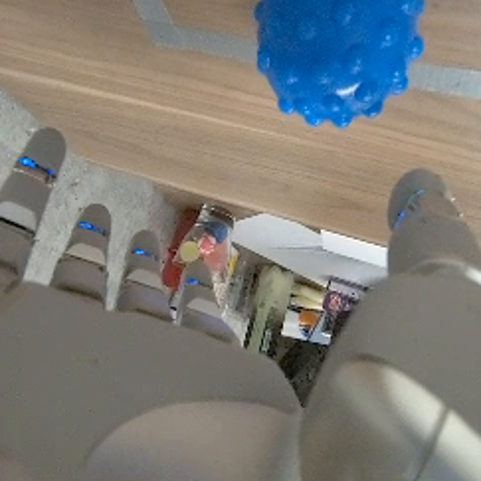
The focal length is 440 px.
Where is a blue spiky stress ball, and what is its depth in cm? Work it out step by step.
Location: (339, 6)
Endpoints: (258, 30), (416, 30)
Span in the image = 416 − 258 = 158 px
Real span ≈ 5.3 cm
Distance = focal length × real span ÷ span in the image = 440 × 5.3 ÷ 158 = 14.8 cm
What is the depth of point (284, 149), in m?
0.326
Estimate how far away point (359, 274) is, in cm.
75.8
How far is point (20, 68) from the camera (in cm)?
36.6
